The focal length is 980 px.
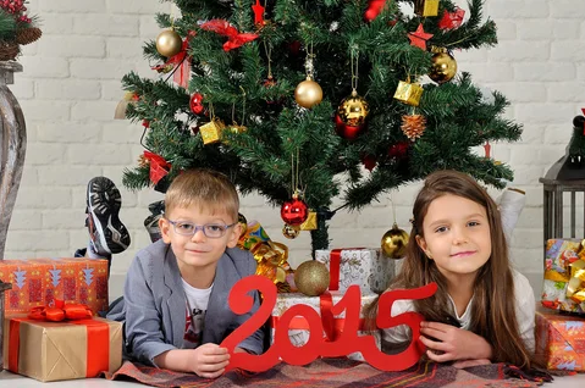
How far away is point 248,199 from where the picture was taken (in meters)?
4.03

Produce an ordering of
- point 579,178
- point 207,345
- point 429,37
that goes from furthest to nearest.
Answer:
point 579,178 → point 429,37 → point 207,345

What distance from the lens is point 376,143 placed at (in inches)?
97.2

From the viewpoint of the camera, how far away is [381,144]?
252 cm

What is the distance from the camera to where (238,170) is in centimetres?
259

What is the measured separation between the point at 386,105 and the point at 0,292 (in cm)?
103

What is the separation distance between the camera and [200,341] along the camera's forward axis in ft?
7.50

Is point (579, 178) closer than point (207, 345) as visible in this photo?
No

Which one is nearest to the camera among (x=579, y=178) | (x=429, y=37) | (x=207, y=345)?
(x=207, y=345)

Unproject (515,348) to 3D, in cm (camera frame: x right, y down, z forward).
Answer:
(50, 35, 218)

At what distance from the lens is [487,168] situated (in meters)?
2.51

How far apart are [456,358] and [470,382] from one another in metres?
0.13

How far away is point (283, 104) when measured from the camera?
2.49 meters

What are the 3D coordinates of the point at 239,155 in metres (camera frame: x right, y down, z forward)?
(-0.13, -0.09, 2.34)

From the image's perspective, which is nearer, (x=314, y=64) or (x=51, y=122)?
(x=314, y=64)

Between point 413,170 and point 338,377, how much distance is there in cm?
66

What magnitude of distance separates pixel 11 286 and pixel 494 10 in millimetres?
2560

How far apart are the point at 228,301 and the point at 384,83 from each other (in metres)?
0.69

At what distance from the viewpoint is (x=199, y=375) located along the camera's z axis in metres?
2.06

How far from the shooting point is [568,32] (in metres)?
4.06

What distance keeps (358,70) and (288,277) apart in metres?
0.56

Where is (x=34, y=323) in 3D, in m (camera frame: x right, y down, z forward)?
(-0.57, 0.29, 2.14)

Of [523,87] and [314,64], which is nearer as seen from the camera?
[314,64]
